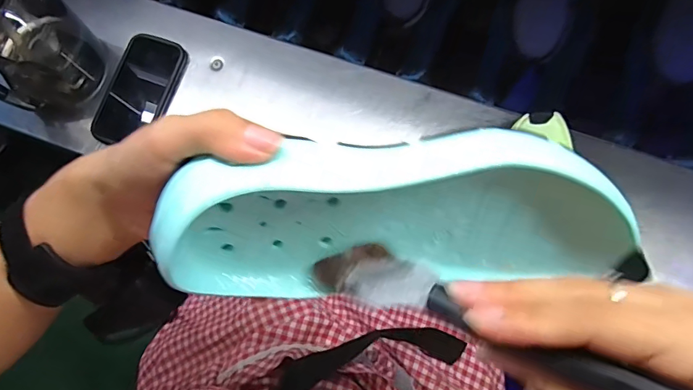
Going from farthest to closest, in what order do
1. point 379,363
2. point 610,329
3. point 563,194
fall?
point 379,363 → point 563,194 → point 610,329

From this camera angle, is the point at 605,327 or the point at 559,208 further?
the point at 559,208

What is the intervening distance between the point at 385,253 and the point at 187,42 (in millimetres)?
481

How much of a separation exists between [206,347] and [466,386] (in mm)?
291

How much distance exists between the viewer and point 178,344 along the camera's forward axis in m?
0.51

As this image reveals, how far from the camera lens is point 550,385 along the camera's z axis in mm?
187

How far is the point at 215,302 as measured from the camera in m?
0.54

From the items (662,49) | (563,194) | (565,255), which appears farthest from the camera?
(662,49)

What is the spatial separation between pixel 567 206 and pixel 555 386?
81 millimetres

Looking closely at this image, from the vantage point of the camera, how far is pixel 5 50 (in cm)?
49.1

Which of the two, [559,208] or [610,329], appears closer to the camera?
[610,329]

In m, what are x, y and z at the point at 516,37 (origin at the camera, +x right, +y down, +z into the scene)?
(0.240, -0.226, 0.643)

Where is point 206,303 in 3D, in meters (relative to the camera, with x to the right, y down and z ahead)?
(-0.176, 0.134, 0.545)

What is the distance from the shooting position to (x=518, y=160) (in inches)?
7.78

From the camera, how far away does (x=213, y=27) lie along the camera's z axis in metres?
0.57

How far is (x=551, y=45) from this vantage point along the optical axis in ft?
2.08

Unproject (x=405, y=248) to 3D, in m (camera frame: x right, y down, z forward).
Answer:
(0.028, 0.026, 0.229)

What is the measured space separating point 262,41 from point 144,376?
444 mm

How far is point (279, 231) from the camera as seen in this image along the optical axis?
20.4cm

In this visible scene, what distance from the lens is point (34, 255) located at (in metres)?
0.22

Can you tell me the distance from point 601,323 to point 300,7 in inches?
23.16

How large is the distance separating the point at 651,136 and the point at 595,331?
618 millimetres

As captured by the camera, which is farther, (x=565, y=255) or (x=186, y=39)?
(x=186, y=39)
